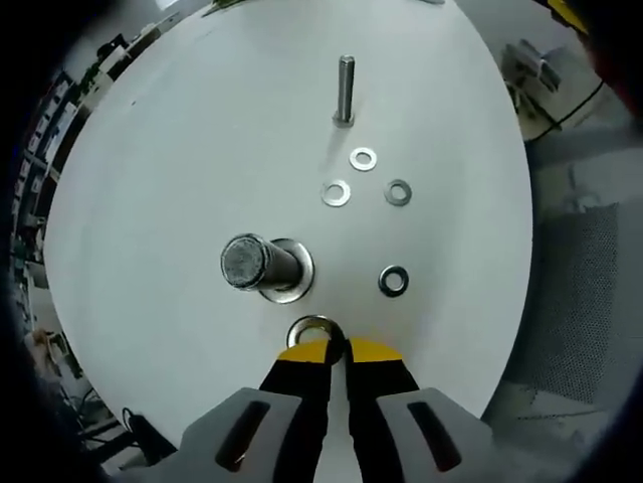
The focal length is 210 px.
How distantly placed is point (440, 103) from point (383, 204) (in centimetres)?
13.5

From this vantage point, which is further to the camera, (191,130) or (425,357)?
(191,130)

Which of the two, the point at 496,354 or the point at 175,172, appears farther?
the point at 175,172

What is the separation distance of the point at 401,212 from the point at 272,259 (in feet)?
0.319

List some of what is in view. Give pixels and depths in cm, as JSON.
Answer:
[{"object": "white round table", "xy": [181, 151], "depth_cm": 14.7}, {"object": "flat silver steel washer", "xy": [309, 331], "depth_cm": 12.2}, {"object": "thick grey threaded stud", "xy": [251, 265], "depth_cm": 6.4}]

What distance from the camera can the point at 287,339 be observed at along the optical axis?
0.122 m

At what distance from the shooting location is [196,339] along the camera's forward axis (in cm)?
12.1

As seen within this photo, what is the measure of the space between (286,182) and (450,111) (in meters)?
0.171

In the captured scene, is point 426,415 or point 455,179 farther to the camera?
point 455,179

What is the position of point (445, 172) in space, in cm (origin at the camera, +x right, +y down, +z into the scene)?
(8.5, -5.7, 14.3)

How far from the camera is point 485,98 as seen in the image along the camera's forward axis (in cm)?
16.4

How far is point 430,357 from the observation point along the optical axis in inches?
4.75

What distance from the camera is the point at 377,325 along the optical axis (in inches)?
4.92

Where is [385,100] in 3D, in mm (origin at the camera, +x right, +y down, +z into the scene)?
(44, -130, 155)

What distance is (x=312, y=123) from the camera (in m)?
0.149

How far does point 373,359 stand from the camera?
3.15 inches

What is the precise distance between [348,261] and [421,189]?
0.241 ft

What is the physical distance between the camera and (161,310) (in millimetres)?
124
